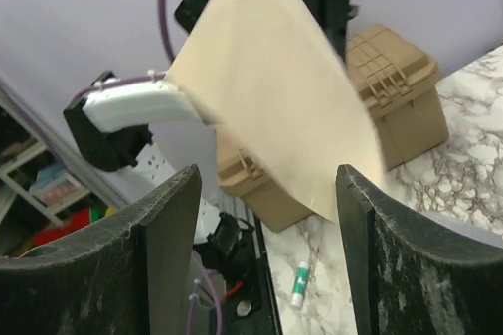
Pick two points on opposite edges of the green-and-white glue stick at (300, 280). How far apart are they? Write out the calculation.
True span ~ 8.0 cm
Edges: (295, 307), (305, 261)
Apparent span = sqrt((305 - 295)**2 + (307 - 261)**2) = 47 px
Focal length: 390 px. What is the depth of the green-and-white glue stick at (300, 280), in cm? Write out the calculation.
Depth = focal length * true span / apparent span = 390 * 8.0 / 47 = 66.4 cm
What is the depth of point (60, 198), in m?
2.52
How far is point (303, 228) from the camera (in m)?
0.79
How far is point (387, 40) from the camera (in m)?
0.75
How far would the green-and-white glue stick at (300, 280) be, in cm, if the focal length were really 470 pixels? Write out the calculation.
Depth = focal length * true span / apparent span = 470 * 8.0 / 47 = 80.0 cm
